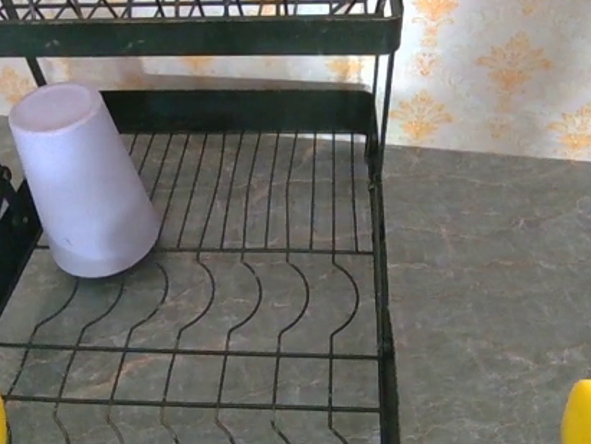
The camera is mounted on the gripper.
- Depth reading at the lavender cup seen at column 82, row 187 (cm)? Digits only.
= 38.1
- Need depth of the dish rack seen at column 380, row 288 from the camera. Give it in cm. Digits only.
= 36.2
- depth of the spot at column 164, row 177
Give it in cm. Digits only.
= 52.3
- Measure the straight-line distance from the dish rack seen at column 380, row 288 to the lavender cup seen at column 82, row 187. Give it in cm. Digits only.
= 21.1
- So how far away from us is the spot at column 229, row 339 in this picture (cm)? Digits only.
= 39.4
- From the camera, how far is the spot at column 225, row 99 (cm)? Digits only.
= 52.8
